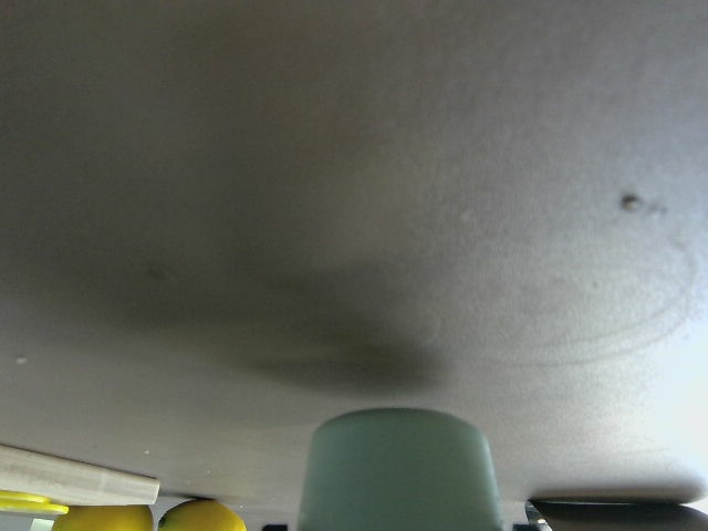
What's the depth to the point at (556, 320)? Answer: Around 123 millimetres.
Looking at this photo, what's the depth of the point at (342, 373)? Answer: It's 163 millimetres away.
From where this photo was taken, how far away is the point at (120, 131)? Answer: I'd estimate 75 millimetres.
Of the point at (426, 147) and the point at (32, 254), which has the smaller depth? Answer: The point at (426, 147), I think.
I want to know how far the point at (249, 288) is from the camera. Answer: Roughly 116 millimetres.
